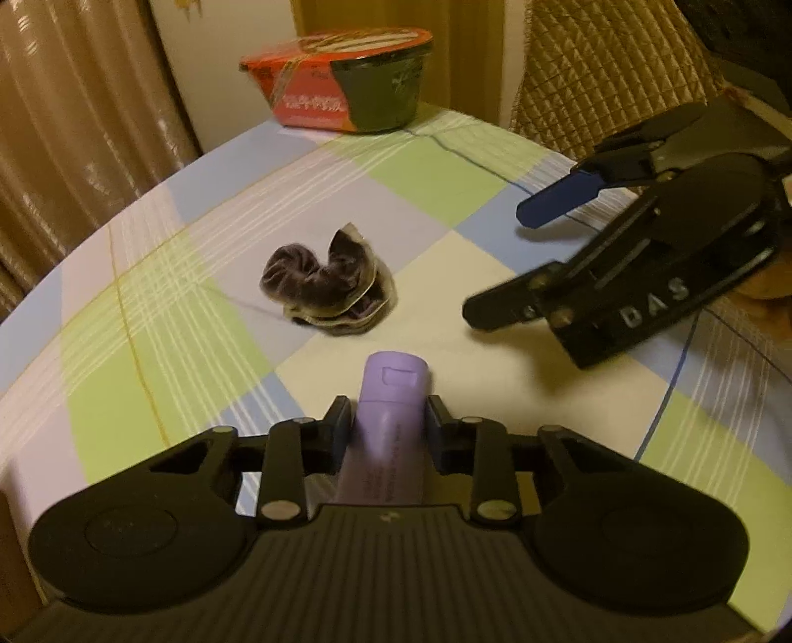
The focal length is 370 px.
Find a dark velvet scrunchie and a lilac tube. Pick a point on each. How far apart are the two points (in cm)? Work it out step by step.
Dark velvet scrunchie: at (329, 287), depth ~ 18.0 cm
Lilac tube: at (389, 426), depth ~ 12.9 cm
Offset across the image ~ 6.1 cm
Depth offset = 18.0 - 12.9 = 5.1 cm
Total distance = sqrt(offset across the image**2 + depth offset**2) = sqrt(6.1**2 + 5.1**2) = 8.0 cm
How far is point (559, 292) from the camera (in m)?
0.106
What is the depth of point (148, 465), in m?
0.067
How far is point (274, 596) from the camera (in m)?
0.039
